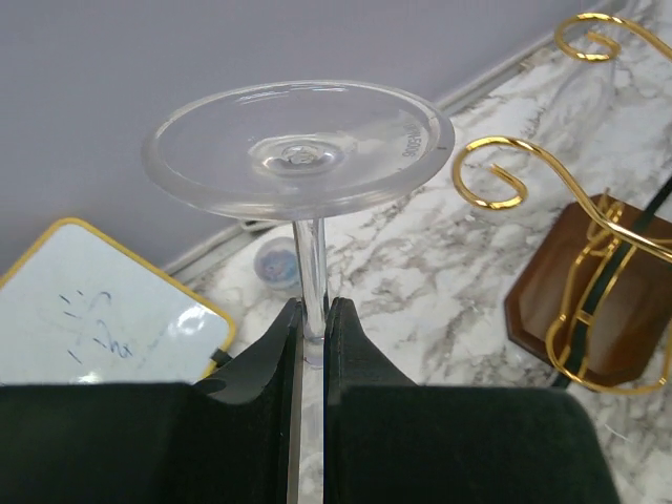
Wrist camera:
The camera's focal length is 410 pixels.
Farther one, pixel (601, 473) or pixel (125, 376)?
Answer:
Pixel (125, 376).
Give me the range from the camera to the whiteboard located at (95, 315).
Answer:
40.3cm.
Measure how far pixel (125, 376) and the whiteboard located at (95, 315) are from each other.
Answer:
6.7cm.
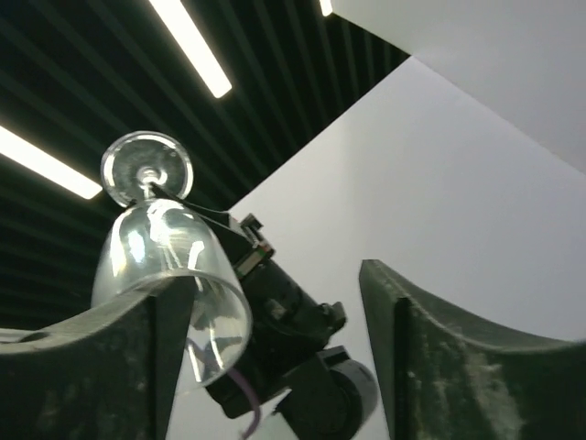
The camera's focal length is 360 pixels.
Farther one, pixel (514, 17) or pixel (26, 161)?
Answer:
Pixel (26, 161).
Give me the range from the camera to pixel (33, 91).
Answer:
140.9cm.
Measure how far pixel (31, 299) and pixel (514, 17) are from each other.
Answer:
264.1cm.
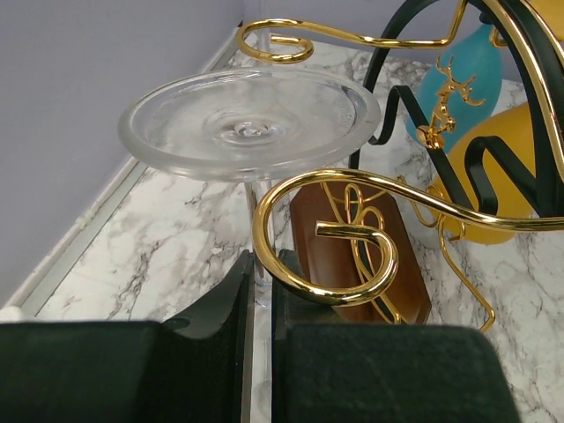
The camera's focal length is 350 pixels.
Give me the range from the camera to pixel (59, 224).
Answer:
40.9cm.
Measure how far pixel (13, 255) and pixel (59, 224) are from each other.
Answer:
6.0cm.
